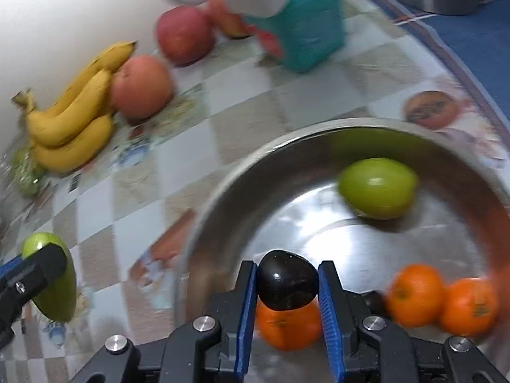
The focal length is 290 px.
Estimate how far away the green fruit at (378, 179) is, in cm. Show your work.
Actual span ≈ 3.8 cm
Edge pixels: (368, 217), (384, 158)
Span in the image = √((384 - 368)² + (217 - 158)²) = 61 px
Depth = focal length × actual span / span in the image = 290 × 3.8 / 61 = 18.1 cm
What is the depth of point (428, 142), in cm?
16.8
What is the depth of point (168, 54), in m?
0.294
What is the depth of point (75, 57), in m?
0.314
